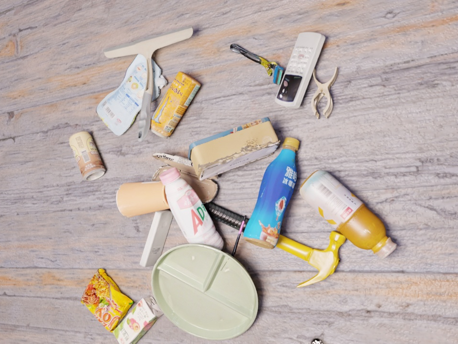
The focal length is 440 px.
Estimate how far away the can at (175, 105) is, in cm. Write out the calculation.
Endpoints: (190, 76), (155, 134)
Actual span ≈ 15.2 cm
Span in pixels = √((190 − 155)² + (134 − 76)²) = 68 px
Distance from the camera = focal length × actual span ÷ span in pixels = 440 × 15.2 ÷ 68 = 98.4 cm
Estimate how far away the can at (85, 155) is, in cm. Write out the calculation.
Endpoints: (77, 132), (97, 179)
Actual span ≈ 12.7 cm
Span in pixels = √((97 − 77)² + (179 − 132)²) = 51 px
Distance from the camera = focal length × actual span ÷ span in pixels = 440 × 12.7 ÷ 51 = 109.6 cm
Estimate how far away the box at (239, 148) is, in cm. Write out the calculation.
Endpoints: (192, 163), (275, 133)
Actual span ≈ 17.5 cm
Span in pixels = √((275 − 192)² + (163 − 133)²) = 88 px
Distance from the camera = focal length × actual span ÷ span in pixels = 440 × 17.5 ÷ 88 = 87.5 cm
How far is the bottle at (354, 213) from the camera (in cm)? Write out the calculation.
Endpoints: (307, 178), (391, 253)
Actual span ≈ 20.3 cm
Span in pixels = √((391 − 307)² + (253 − 178)²) = 113 px
Distance from the camera = focal length × actual span ÷ span in pixels = 440 × 20.3 ÷ 113 = 79.0 cm
